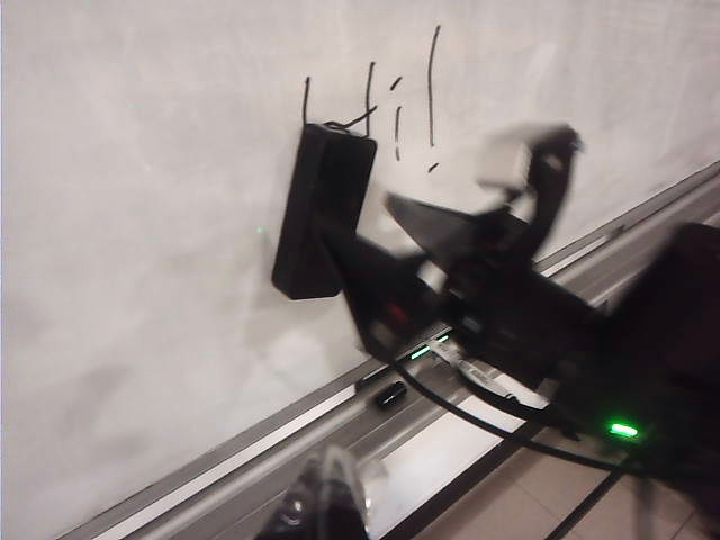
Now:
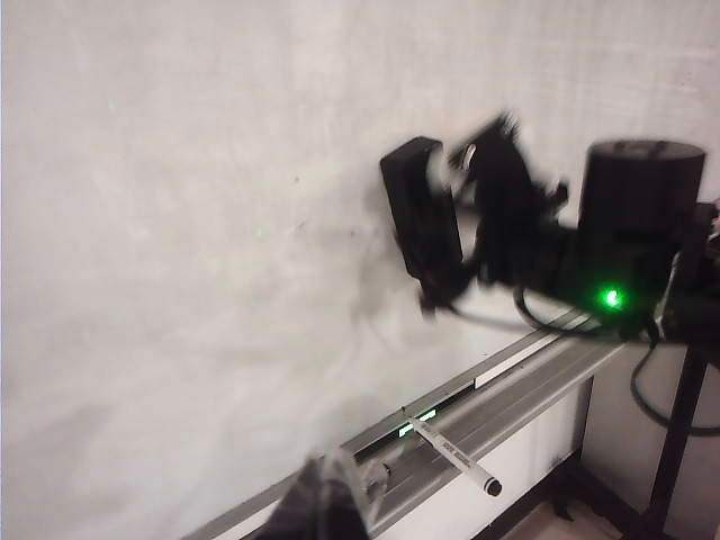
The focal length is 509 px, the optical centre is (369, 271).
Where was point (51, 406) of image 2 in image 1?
[54, 327]
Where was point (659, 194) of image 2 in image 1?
moved
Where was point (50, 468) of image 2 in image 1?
[59, 390]
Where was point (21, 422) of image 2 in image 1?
[25, 343]
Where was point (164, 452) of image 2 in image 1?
[177, 374]
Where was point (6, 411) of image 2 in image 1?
[7, 332]
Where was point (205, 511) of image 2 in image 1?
[221, 431]
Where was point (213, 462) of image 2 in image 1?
[226, 384]
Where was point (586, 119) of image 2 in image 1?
[615, 17]
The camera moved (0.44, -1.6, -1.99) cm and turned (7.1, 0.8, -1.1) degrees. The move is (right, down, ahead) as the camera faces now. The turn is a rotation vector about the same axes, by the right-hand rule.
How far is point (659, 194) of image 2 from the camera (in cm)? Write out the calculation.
In image 1: it moved, so can't triangulate
Estimated depth ~ 26.7 cm
